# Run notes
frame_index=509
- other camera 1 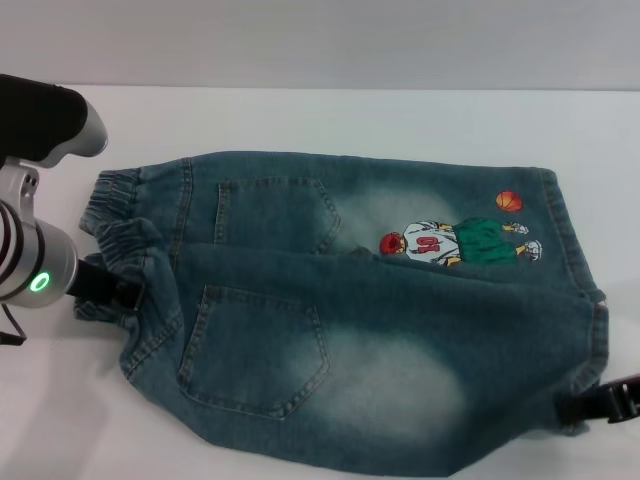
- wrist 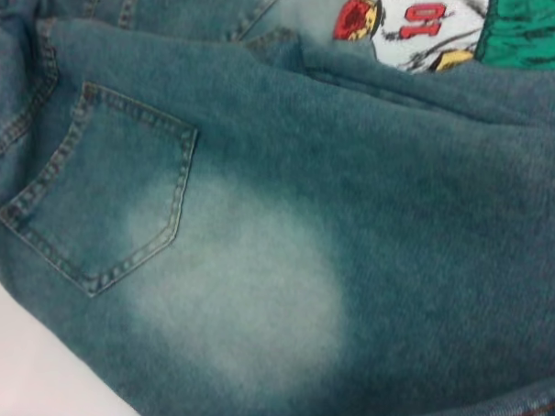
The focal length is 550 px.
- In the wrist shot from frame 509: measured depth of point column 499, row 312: 9 in.
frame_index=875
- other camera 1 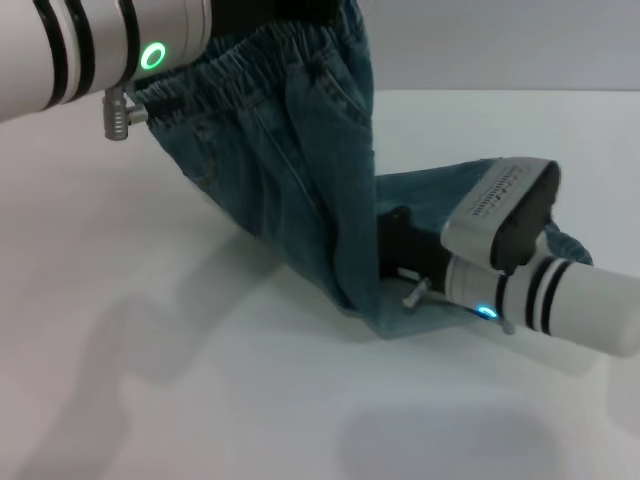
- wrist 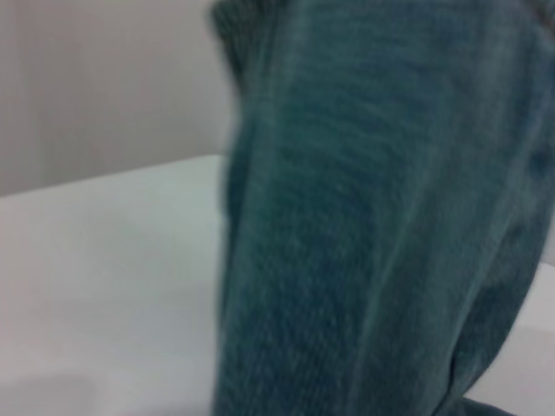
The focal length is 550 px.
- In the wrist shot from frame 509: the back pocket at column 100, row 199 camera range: 14 in.
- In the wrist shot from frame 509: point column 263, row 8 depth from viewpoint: 13 in.
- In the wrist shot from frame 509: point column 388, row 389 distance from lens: 9 in.
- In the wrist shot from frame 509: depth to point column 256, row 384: 10 in.
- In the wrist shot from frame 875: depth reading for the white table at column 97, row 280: 16 in.
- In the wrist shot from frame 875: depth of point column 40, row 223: 20 in.
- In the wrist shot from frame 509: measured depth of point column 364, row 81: 11 in.
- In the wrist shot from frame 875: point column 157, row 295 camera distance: 15 in.
